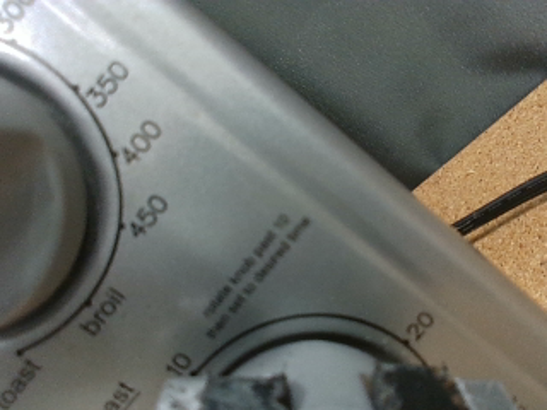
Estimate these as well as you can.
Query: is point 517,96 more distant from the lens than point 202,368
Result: Yes
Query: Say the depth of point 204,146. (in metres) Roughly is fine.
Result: 0.07 m
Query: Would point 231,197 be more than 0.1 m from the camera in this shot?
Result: No
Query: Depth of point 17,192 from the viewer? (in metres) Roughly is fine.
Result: 0.06 m
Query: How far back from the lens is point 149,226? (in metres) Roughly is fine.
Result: 0.07 m
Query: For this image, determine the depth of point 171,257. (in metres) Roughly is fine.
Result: 0.07 m
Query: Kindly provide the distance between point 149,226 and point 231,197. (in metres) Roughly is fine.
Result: 0.01 m
